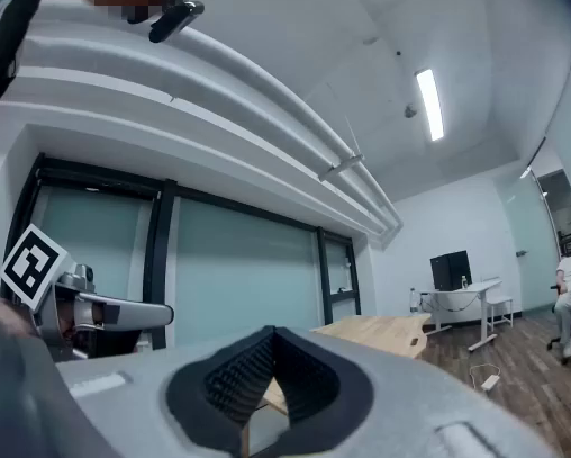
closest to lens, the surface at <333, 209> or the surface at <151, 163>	the surface at <151, 163>
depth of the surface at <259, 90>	0.75 m
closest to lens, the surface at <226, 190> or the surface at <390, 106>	the surface at <226, 190>
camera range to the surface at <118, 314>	0.11 m
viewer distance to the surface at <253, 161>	1.26 m
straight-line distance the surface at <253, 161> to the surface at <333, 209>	1.24 m
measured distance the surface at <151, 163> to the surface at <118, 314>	1.06 m
